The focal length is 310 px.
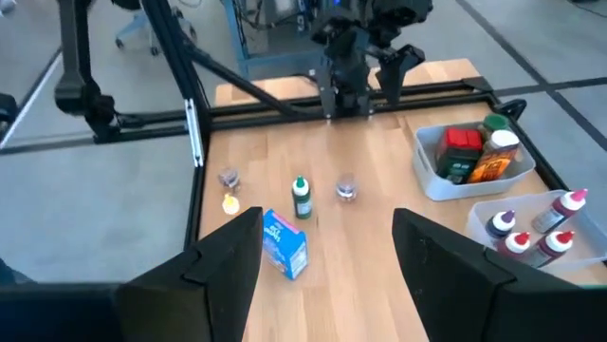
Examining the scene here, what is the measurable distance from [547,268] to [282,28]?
221.2 cm

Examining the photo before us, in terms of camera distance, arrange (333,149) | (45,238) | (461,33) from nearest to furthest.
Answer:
(333,149)
(45,238)
(461,33)

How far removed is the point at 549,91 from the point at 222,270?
2.668 metres

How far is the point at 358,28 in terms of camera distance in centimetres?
38.4

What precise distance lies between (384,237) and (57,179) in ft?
6.573

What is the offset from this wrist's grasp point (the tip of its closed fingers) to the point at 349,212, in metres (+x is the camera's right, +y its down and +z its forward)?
(0.085, 0.069, 0.511)

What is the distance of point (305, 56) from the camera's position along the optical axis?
2.086 meters

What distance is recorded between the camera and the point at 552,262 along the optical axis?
50.0 centimetres

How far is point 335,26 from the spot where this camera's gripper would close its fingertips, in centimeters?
34.4

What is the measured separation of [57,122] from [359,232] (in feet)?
7.840

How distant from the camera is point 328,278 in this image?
541 millimetres

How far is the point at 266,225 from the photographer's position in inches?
18.55

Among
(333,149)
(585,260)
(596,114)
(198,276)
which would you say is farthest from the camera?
(596,114)

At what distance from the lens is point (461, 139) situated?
2.006 ft

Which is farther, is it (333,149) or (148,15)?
(333,149)

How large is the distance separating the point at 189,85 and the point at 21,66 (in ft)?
9.378

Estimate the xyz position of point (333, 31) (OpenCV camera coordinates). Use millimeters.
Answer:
(40, -176, 396)

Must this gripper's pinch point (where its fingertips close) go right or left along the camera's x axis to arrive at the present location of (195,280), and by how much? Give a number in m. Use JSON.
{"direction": "left", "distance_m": 0.031}

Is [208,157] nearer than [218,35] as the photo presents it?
Yes

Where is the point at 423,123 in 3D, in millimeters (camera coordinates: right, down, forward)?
(299, -110, 758)

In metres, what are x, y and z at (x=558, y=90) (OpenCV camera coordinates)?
(1.730, -0.526, 2.060)

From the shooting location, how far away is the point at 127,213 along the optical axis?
5.330 feet

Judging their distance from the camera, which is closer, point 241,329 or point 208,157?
point 241,329

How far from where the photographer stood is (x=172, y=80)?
2273 millimetres

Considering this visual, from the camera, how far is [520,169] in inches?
23.40

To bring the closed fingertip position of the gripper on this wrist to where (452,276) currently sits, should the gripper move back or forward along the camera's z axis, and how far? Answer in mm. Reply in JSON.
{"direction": "back", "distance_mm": 38}

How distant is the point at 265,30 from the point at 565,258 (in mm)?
2211
